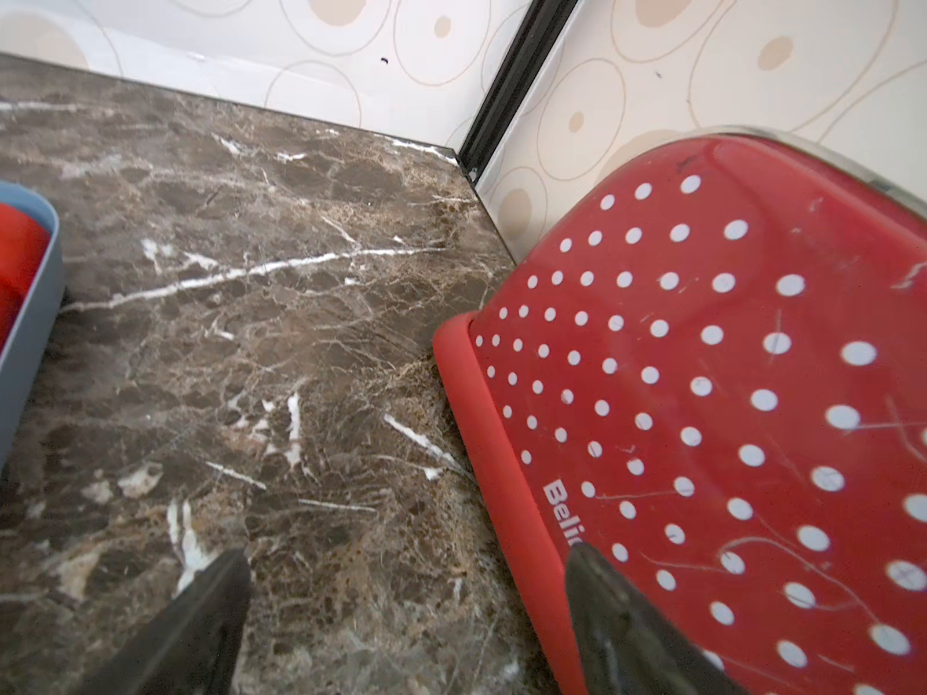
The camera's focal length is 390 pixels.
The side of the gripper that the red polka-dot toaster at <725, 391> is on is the right.
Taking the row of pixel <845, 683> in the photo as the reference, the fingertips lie above it.
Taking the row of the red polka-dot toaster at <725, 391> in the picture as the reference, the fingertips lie below it.
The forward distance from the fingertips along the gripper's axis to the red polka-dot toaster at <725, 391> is 49mm.
